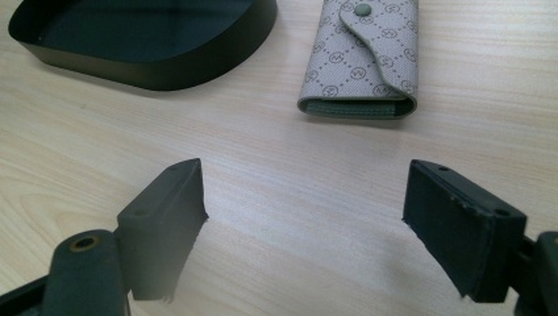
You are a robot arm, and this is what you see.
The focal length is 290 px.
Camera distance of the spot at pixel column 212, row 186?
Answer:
around 16.8 cm
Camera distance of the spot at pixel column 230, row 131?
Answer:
around 18.6 cm
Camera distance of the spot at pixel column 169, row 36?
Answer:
around 25.7 cm
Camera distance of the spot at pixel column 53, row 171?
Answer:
around 20.5 cm
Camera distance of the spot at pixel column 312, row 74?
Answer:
around 16.9 cm
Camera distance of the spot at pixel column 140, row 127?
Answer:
around 20.8 cm
